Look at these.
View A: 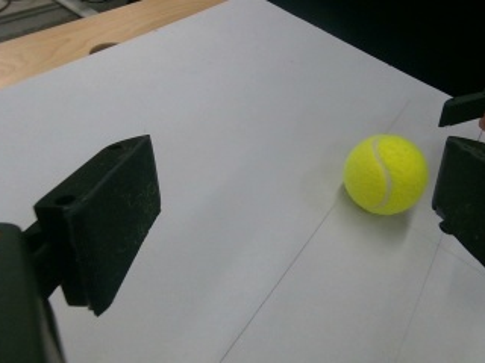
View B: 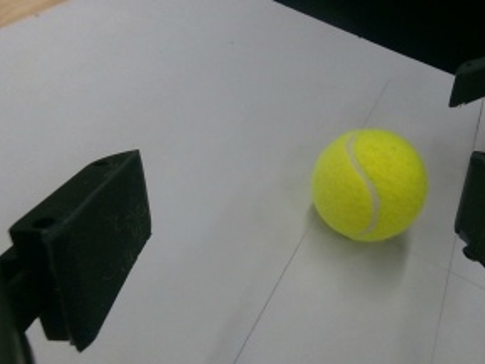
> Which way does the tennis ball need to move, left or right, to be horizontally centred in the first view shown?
Left
